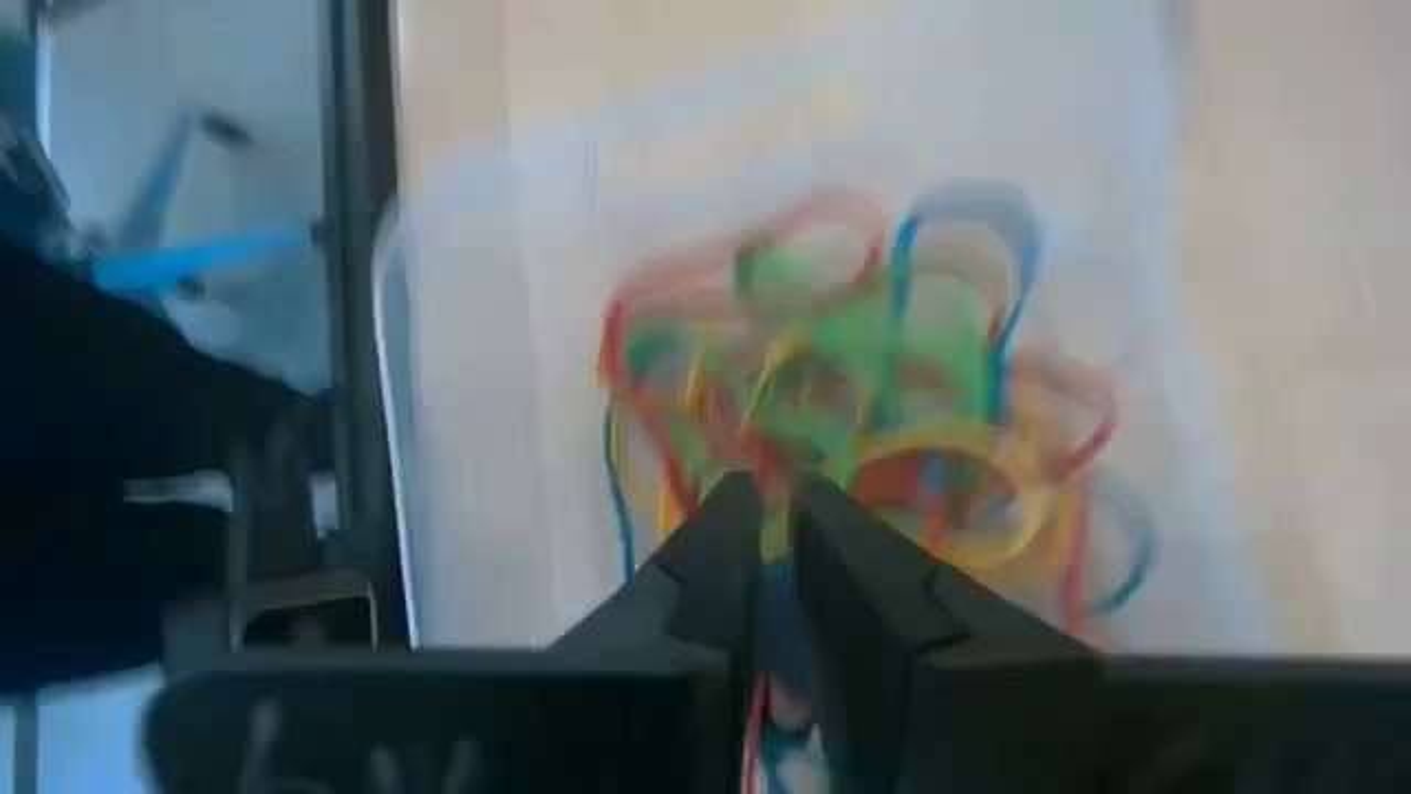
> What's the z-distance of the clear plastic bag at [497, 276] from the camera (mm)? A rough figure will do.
224
